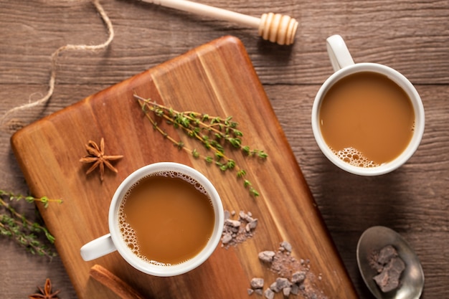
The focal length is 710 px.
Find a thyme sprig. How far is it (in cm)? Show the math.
Location: (204, 135)
Edges: (134, 96), (266, 158)
Size in pixels = sqrt((266 - 134)^2 + (158 - 96)^2) = 146 px
Physical size: about 11.5 cm
Depth = focal length * physical size / size in pixels = 710 * 11.5 / 146 = 55.9 cm
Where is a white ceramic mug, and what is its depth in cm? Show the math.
Location: (123, 248)
Edges: (82, 257), (219, 198)
Size in pixels = sqrt((219 - 82)^2 + (257 - 198)^2) = 149 px
Physical size: about 10.7 cm
Depth = focal length * physical size / size in pixels = 710 * 10.7 / 149 = 51.0 cm
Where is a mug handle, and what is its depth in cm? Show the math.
Location: (338, 52)
Edges: (332, 35), (343, 67)
Size in pixels = sqrt((343 - 332)^2 + (67 - 35)^2) = 34 px
Physical size: about 2.5 cm
Depth = focal length * physical size / size in pixels = 710 * 2.5 / 34 = 52.2 cm
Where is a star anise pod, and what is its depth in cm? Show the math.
Location: (99, 158)
Edges: (86, 144), (115, 172)
Size in pixels = sqrt((115 - 86)^2 + (172 - 144)^2) = 40 px
Physical size: about 3.1 cm
Depth = focal length * physical size / size in pixels = 710 * 3.1 / 40 = 55.0 cm
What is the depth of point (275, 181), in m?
0.567
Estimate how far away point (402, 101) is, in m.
0.545
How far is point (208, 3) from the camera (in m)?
0.600
